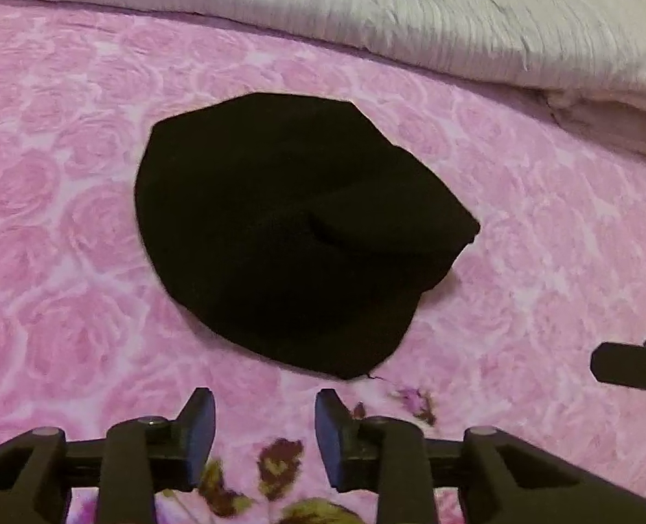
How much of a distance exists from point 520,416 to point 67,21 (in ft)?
3.250

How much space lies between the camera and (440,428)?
0.485 m

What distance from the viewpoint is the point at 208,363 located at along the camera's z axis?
0.464 metres

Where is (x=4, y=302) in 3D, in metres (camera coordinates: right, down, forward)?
(-0.338, 0.040, 0.433)

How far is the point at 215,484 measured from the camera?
1.305 ft

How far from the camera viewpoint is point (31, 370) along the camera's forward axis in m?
0.402

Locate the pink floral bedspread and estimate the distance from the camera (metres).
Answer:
(4,180), 0.525 metres

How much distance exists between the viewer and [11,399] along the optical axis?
14.93 inches

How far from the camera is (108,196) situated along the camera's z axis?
553 mm

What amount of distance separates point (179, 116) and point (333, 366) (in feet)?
1.327

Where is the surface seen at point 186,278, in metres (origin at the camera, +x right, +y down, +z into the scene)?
(-0.143, 0.017, 0.495)

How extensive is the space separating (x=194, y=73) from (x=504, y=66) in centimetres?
58.4

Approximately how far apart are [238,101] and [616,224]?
0.707 metres

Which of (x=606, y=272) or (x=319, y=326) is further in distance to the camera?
(x=606, y=272)

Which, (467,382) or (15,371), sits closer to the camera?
(15,371)

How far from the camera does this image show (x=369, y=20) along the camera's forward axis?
0.818m

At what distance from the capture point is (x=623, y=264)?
0.734 m

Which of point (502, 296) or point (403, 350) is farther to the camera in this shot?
point (502, 296)

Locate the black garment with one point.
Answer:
[295, 231]
